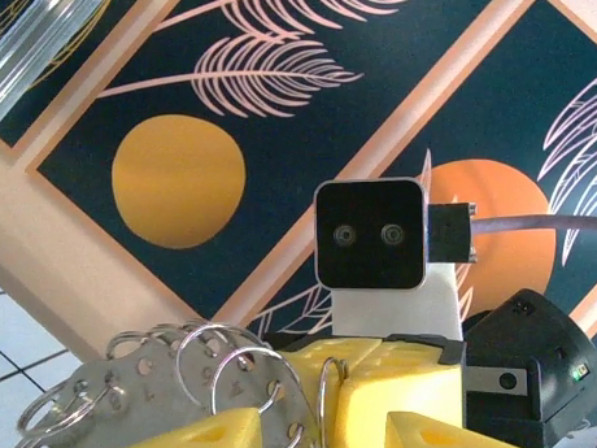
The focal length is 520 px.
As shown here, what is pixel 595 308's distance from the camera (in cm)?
65.5

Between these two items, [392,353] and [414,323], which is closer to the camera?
[392,353]

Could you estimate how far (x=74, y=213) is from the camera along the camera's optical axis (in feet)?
2.278

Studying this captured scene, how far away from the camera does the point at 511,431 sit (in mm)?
170

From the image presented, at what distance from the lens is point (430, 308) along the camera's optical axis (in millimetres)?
191

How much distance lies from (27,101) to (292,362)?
70.8cm

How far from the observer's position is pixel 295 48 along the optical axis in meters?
0.682

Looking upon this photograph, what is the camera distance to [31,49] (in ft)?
2.223

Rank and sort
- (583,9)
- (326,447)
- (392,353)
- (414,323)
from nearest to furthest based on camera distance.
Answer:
1. (326,447)
2. (392,353)
3. (414,323)
4. (583,9)

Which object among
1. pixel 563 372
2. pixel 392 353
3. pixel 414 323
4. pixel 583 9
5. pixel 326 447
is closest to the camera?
pixel 326 447

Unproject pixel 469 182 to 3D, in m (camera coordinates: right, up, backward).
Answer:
(0.223, 0.054, -0.666)

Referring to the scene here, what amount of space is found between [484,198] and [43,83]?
1.979 ft

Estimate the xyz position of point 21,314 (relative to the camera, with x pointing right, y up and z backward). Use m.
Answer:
(-0.317, -0.105, -0.591)

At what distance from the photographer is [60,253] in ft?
2.276

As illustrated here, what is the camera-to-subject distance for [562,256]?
65.8cm

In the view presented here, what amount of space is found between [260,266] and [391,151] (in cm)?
22.9

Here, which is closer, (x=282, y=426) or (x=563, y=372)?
(x=282, y=426)

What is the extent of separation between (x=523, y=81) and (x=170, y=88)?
46.2cm

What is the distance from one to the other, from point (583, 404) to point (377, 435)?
19.6 cm

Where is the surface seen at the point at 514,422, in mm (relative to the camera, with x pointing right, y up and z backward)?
(75, -69, -171)

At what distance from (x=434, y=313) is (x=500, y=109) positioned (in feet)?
1.805

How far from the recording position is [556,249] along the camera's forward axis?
0.658m

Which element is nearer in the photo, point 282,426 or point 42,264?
point 282,426
